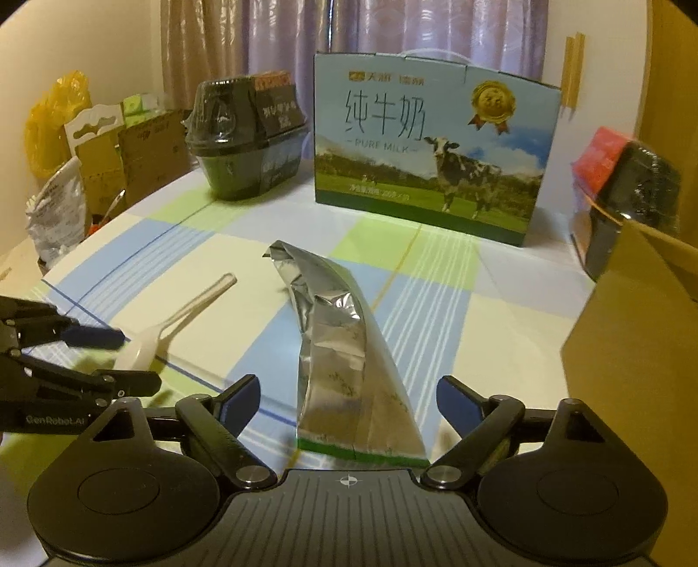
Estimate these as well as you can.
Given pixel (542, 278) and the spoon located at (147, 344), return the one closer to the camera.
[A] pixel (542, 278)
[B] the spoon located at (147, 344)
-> B
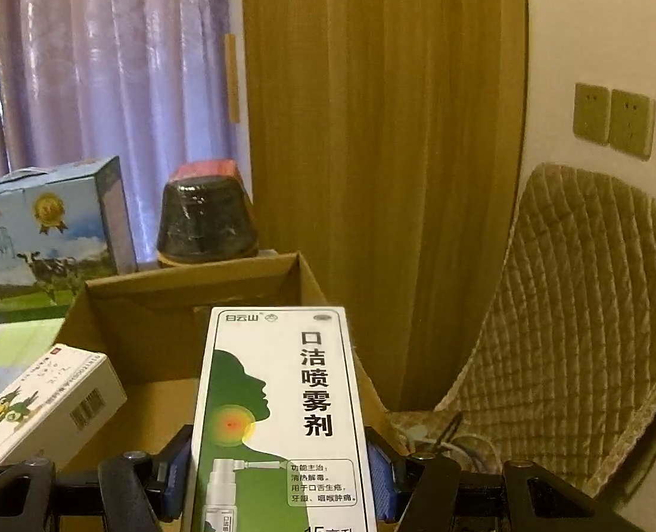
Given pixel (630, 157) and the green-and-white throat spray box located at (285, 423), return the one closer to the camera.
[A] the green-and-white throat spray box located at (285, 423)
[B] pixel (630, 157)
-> A
